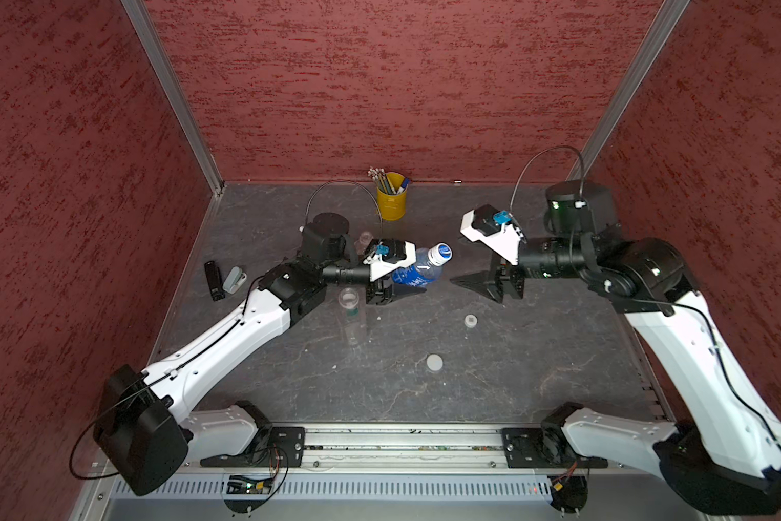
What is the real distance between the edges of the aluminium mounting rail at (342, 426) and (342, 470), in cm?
7.8
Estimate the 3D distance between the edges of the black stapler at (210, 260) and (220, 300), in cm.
11.2
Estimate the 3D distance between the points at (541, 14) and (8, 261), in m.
1.11
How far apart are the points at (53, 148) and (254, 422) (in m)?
0.59
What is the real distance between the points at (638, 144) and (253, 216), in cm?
109.8
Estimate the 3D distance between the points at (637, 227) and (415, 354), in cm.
66.3
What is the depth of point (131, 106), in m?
0.85
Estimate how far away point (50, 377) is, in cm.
63.5
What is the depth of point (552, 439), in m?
0.66
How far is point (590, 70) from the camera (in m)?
0.96
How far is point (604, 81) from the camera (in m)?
0.99
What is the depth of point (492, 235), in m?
0.48
